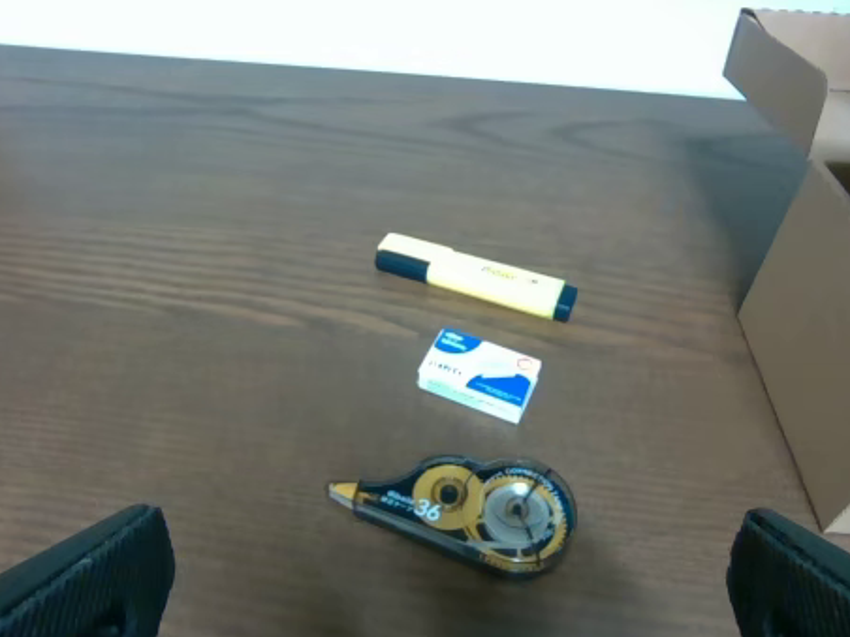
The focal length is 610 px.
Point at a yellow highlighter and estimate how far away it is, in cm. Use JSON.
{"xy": [472, 279], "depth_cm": 34.2}
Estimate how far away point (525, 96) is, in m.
0.554
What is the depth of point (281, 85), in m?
0.553
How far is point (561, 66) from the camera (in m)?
0.569
